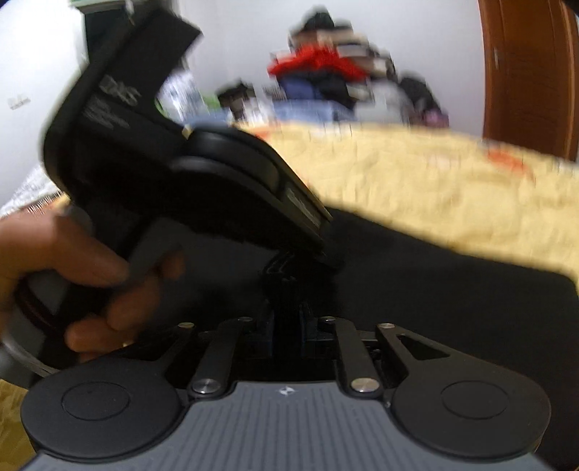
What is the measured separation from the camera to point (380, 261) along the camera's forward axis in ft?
0.665

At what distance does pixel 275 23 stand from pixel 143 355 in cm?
301.0

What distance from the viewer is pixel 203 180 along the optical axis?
0.258 ft

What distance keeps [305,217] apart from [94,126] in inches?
3.30

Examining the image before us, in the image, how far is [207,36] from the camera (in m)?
2.272

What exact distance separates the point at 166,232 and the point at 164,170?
4.1 centimetres

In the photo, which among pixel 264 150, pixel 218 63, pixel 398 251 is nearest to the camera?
pixel 264 150

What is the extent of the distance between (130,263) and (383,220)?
237mm

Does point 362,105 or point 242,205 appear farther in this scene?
point 362,105

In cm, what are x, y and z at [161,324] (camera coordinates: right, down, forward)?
(-9.9, 6.2, 18.5)

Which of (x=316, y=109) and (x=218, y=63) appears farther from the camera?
(x=218, y=63)

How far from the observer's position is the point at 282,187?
0.306ft

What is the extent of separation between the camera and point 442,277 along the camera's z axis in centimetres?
18.1

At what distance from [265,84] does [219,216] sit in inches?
119.48

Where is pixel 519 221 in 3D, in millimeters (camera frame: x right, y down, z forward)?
(262, -26, 226)

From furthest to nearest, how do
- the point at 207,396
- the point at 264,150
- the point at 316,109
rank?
the point at 316,109
the point at 264,150
the point at 207,396

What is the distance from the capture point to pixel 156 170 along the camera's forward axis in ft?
0.251

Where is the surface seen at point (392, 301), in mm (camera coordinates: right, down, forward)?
(70, 39, 175)

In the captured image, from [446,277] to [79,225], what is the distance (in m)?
0.224

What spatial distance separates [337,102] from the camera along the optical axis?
1619mm

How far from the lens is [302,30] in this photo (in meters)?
1.604

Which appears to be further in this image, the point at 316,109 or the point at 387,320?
the point at 316,109

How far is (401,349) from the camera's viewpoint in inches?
2.86
